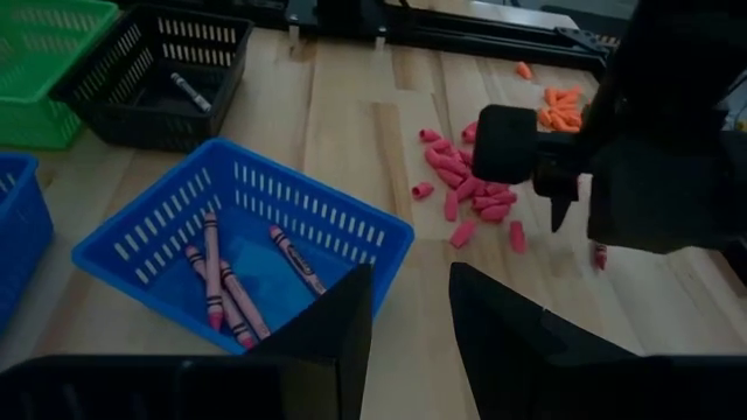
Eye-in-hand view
Q1. Is it false that the tilted blue tray at (x=140, y=263) sits right of the photo's centre?
A. no
B. yes
A1. B

Q2. One statement says the black tray at (x=111, y=70) is right of the image centre; another says it is left. Which should be accepted, the second or the first?
A. the second
B. the first
A2. A

Q3. Sharing only one half of the picture, left or right, which half would mostly leave out the single grey crayon at (x=189, y=91)?
A. right
B. left
A3. A

